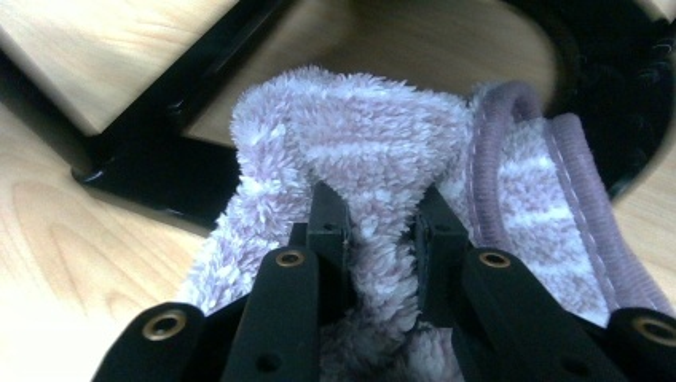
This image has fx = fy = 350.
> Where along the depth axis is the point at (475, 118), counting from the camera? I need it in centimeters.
11.6
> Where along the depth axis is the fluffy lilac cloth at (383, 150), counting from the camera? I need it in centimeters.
9.9
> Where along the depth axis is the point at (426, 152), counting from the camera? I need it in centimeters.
9.9
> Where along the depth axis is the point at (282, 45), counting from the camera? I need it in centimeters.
21.0
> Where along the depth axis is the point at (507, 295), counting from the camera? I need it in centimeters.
6.1
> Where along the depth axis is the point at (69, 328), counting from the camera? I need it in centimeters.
11.8
